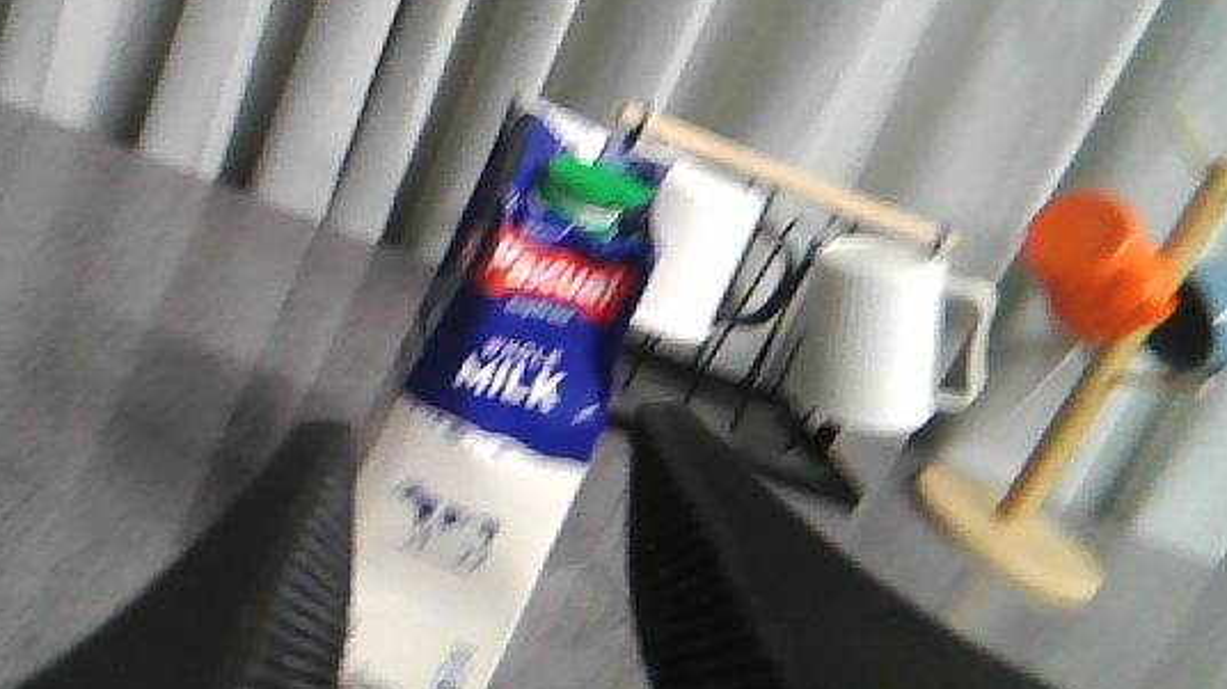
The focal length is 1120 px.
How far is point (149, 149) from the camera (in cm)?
79.5
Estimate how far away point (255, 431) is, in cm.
51.6
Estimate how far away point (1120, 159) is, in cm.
86.3
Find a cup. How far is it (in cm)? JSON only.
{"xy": [871, 317], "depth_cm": 67.8}
